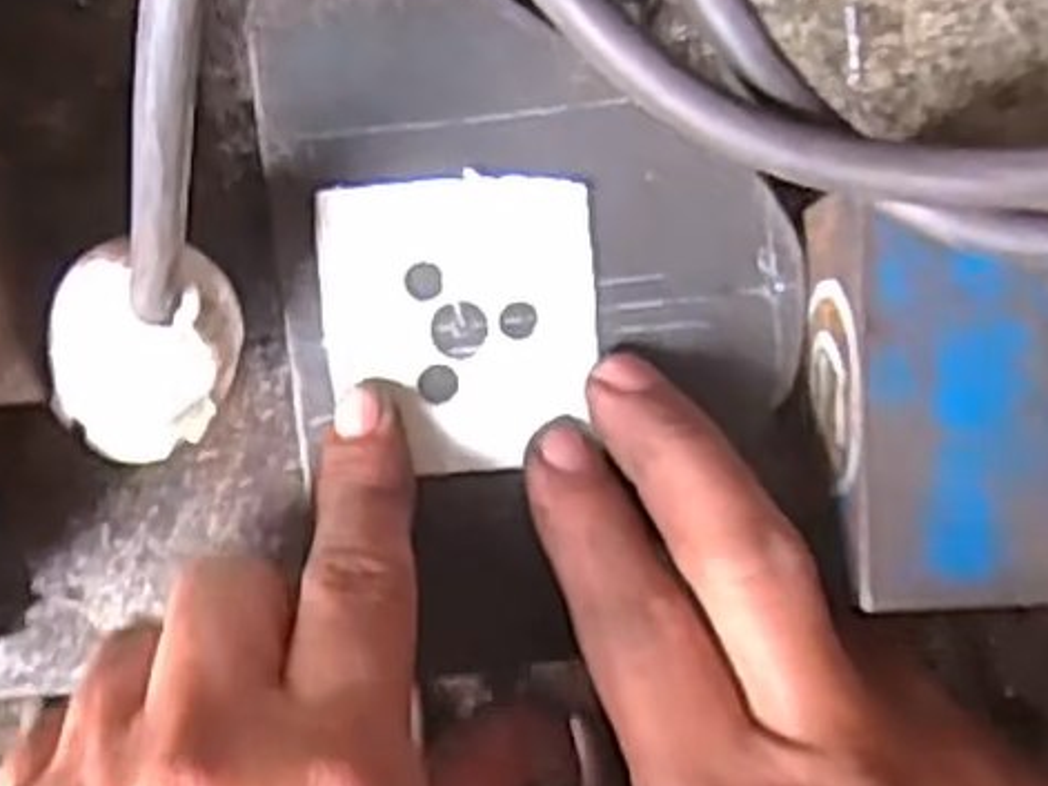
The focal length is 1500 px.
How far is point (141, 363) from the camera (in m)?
0.267
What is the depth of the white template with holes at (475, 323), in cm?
30.7
